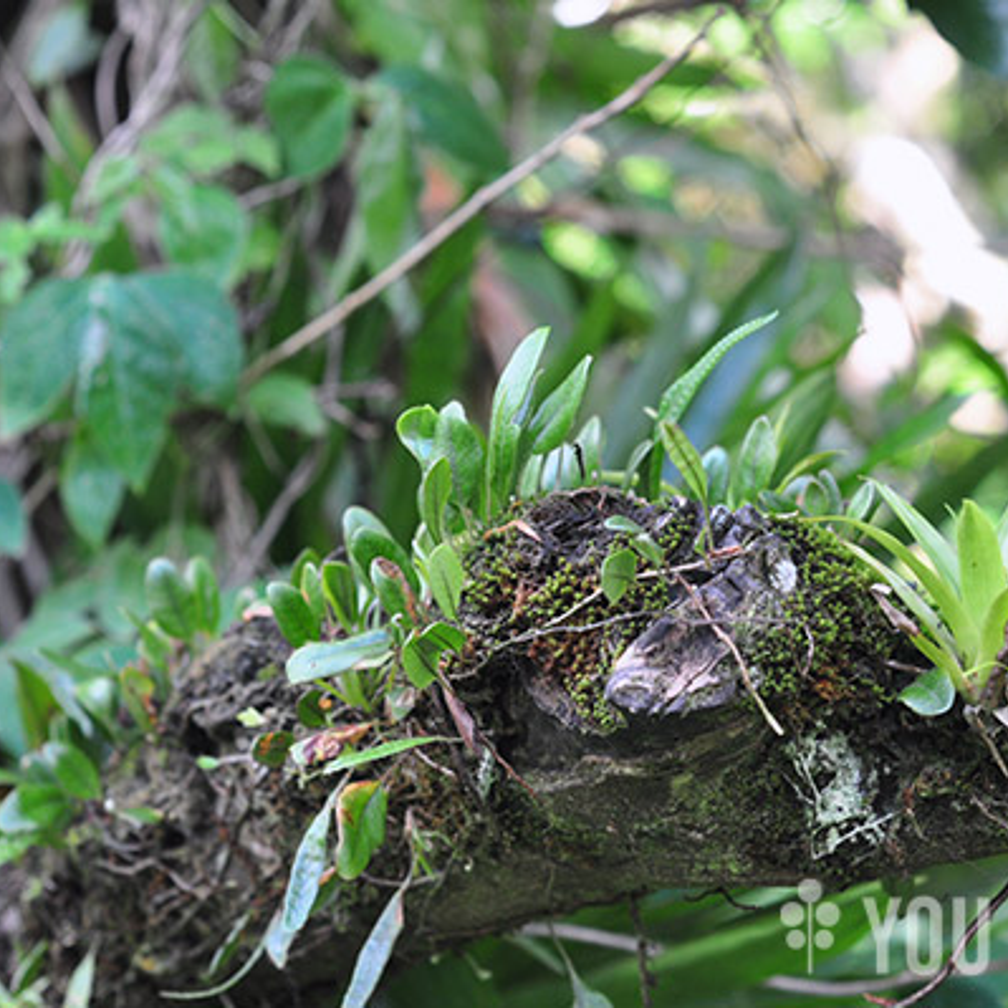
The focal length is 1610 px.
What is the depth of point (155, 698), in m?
0.53
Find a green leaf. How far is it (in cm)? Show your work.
Position in the image: (509, 418)
Edge pixels: (488, 516), (536, 329)
Span in the image = √((536 − 488)² + (516 − 329)²) = 193 px
Actual span ≈ 5.0 cm
Distance from the camera = focal length × actual span / span in the image = 1610 × 5.0 / 193 = 41.7 cm
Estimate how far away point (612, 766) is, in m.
0.38
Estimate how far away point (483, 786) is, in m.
0.42
